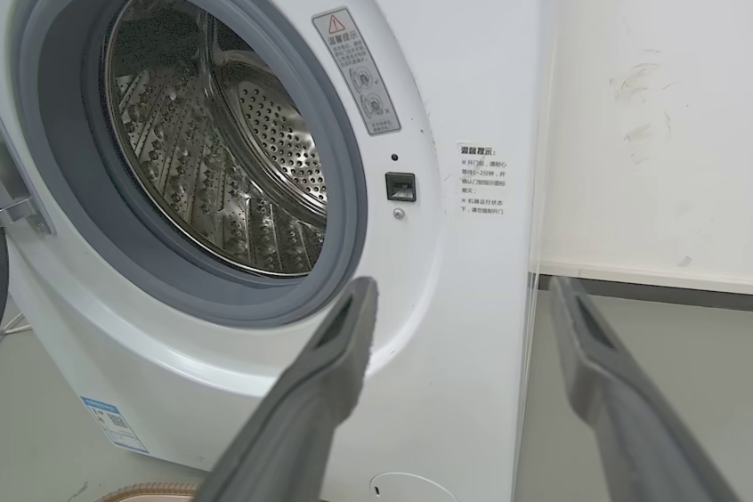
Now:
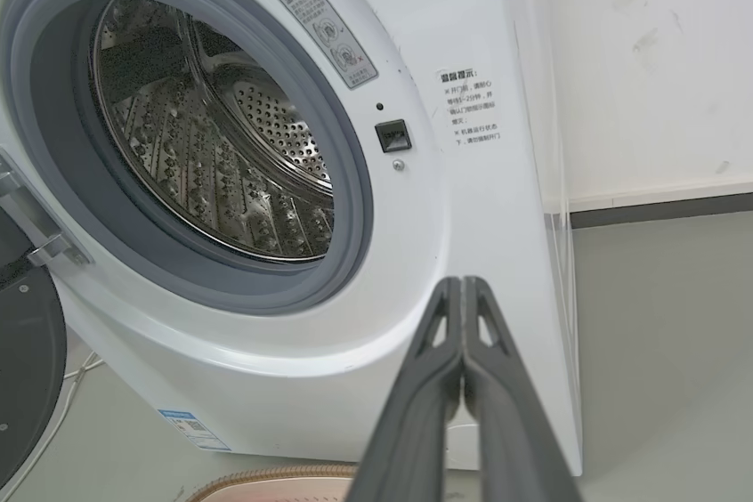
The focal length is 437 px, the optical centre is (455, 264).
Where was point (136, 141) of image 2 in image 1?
[128, 118]
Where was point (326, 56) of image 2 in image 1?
[354, 100]
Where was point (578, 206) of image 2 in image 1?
[546, 270]
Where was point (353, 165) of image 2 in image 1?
[355, 202]
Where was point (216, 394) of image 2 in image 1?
[150, 393]
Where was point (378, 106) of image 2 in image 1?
[393, 156]
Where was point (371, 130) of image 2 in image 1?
[381, 176]
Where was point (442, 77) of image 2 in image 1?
[462, 149]
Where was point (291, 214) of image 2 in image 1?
[267, 221]
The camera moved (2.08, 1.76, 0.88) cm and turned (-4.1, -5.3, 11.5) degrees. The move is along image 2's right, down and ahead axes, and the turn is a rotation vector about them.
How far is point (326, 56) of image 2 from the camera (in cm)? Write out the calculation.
Match in image 1: (354, 100)
Lens distortion: small
Without the rotation = (354, 100) rotated by (4.1, 5.3, -11.5) degrees = (360, 87)
Disparity in x = 360 - 326 = 34 px
Pixels from centre = 360 - 455 = -95 px
Depth = (focal length * move right - pixels from centre * move ahead) / disparity = (437 * 2.08 - (-95) * 0.88) / 34 = (908.96 - (-83.6)) / 34 = 992.56 / 34 = 29.2 cm
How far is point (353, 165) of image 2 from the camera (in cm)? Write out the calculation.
Match in image 1: (355, 202)
Lens distortion: small
Without the rotation = (355, 202) rotated by (4.1, 5.3, -11.5) degrees = (382, 188)
Disparity in x = 382 - 353 = 29 px
Pixels from centre = 382 - 455 = -73 px
Depth = (focal length * move right - pixels from centre * move ahead) / disparity = (437 * 2.08 - (-73) * 0.88) / 29 = (908.96 - (-64.24)) / 29 = 973.2 / 29 = 33.6 cm
